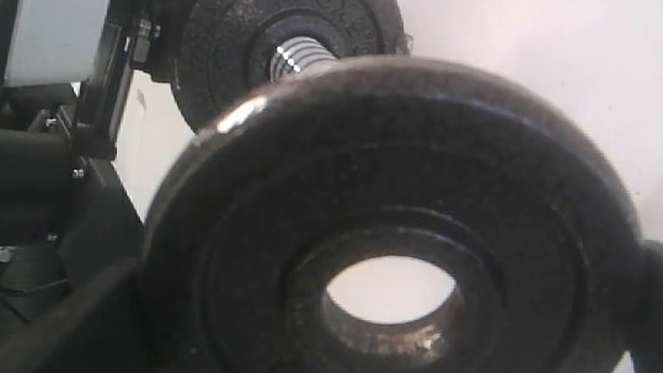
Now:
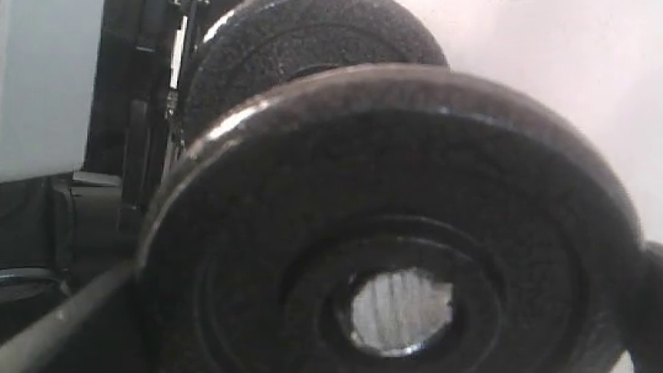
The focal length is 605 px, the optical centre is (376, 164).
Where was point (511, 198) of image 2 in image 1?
moved
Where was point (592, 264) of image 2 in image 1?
moved
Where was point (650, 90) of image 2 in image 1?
[539, 66]
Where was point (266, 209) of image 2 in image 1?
moved
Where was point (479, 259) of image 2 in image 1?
moved
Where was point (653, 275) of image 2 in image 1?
on the gripper
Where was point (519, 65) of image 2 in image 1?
[434, 37]
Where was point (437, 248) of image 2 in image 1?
moved
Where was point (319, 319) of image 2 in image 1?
moved
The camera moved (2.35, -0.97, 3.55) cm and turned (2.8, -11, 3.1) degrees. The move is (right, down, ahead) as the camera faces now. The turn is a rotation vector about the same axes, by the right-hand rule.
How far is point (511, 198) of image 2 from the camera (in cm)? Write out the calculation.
Same point in image 1: it moved, so can't triangulate
Depth by eye ≈ 9.1 cm
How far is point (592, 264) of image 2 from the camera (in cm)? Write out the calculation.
Same point in image 1: it moved, so can't triangulate
Depth by eye ≈ 9.5 cm
